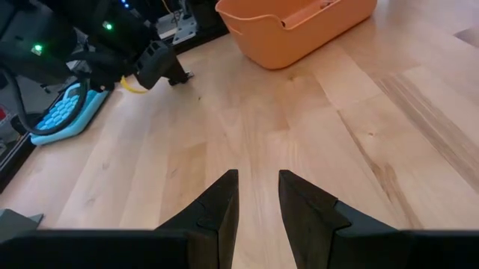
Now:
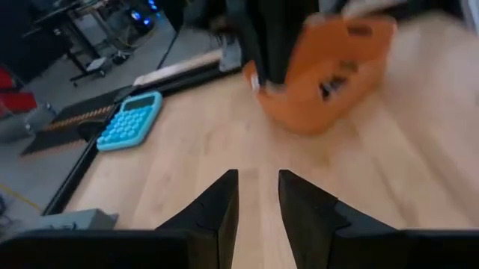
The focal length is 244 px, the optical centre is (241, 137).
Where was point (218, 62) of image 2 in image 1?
[172, 37]
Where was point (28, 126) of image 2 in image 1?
out of view
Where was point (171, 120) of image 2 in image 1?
[119, 104]
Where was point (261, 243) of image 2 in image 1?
hidden
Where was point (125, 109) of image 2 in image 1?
[68, 96]
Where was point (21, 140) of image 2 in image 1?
out of view
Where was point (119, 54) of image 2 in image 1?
hidden
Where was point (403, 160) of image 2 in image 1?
[376, 113]
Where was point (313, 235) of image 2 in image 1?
on the gripper
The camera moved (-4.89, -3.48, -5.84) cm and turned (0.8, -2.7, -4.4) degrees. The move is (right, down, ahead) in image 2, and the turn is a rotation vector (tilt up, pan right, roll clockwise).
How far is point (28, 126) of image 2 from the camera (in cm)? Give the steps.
In image 1: out of view, so can't triangulate
Estimated depth: about 312.3 cm
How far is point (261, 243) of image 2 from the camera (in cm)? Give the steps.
In image 1: hidden, so can't triangulate
Estimated depth: about 25.6 cm
